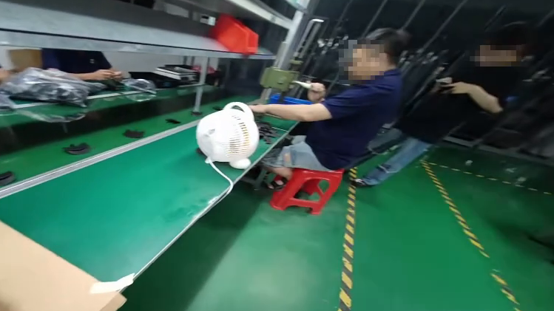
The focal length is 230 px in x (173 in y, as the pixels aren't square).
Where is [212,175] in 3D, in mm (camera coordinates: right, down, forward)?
(-206, 82, 748)

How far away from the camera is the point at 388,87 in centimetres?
135.1

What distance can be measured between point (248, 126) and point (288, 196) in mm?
1182

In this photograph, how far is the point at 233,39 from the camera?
4.277 feet

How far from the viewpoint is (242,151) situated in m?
0.76

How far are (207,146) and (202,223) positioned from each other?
2.496 ft

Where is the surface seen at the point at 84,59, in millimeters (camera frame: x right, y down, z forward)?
(-1253, -858, 1455)

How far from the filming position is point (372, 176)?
9.444 ft

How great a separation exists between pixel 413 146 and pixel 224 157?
6.471 feet

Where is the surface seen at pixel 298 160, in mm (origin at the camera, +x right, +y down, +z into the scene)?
(124, 47, 1614)

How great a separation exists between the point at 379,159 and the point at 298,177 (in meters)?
1.19

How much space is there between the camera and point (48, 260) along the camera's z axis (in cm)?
26.9

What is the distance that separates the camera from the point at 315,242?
1.55 meters

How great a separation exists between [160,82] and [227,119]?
1346mm

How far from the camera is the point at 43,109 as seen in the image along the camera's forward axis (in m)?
0.96

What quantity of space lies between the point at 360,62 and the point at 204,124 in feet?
2.73

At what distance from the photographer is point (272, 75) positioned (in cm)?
154.7

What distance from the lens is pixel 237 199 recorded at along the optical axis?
1712 millimetres
